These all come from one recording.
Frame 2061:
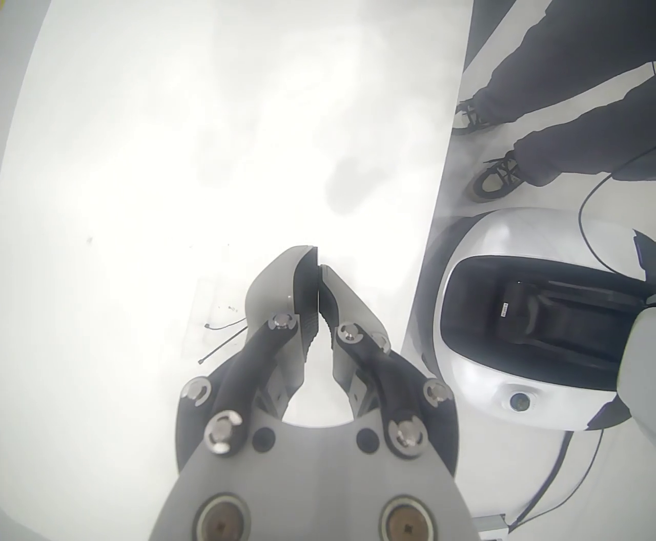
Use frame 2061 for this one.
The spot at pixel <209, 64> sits 29 cm from the camera.
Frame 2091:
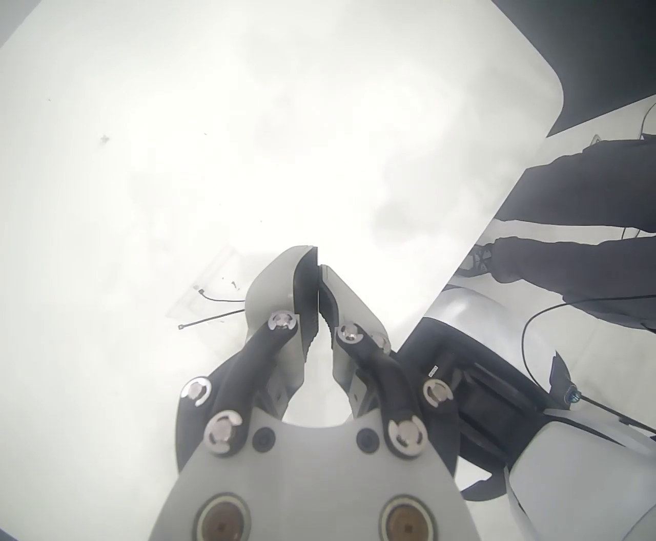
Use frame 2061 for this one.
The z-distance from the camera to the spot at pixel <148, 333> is 30 cm.
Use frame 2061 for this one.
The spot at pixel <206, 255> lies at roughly 30 cm from the camera.
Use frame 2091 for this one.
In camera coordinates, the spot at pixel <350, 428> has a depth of 6 cm.
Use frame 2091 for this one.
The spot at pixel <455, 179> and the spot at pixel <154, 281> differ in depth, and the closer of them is the spot at pixel <154, 281>.
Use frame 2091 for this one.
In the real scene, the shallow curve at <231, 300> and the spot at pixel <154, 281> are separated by 9 cm, point to point.
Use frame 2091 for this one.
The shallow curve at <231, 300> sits 28 cm from the camera.
